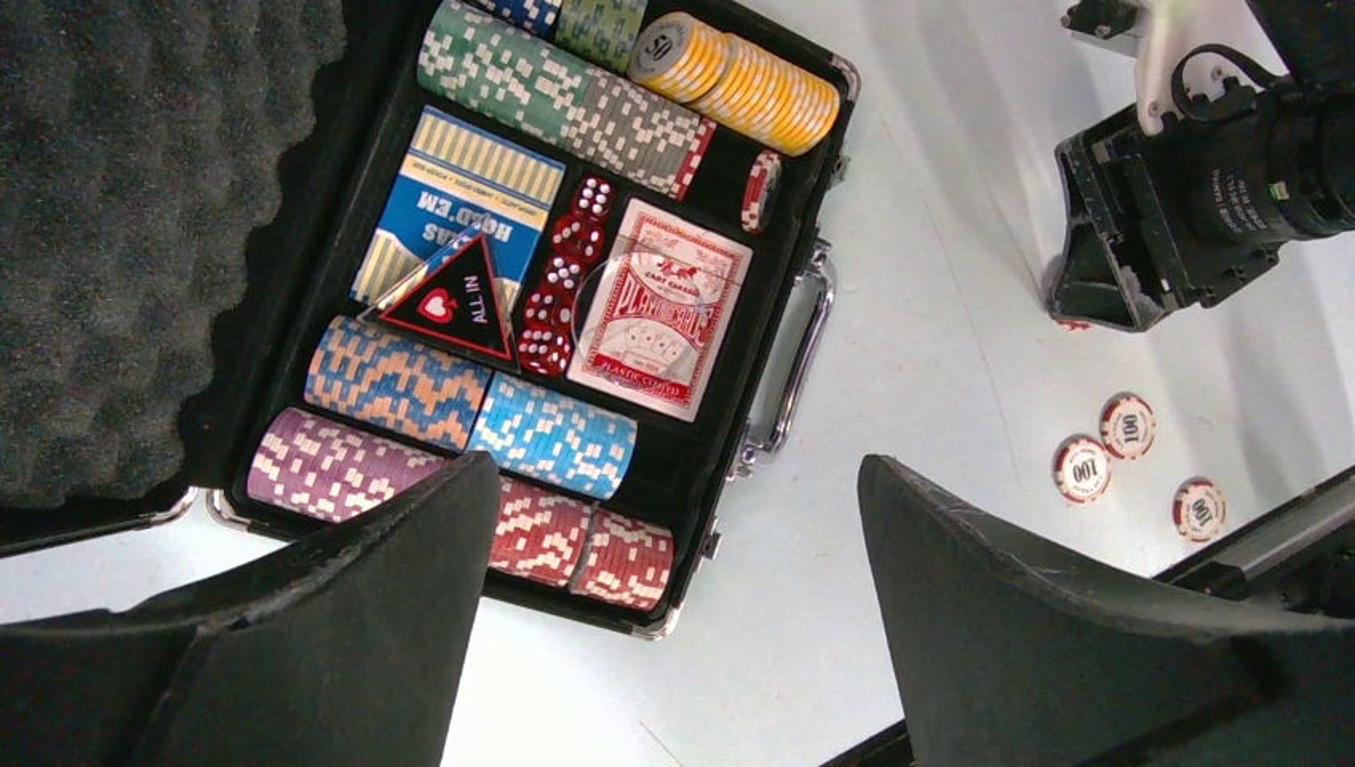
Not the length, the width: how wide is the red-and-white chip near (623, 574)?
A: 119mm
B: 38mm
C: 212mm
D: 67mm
B
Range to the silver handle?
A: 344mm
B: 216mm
A
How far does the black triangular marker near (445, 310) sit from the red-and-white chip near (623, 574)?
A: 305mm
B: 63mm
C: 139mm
C
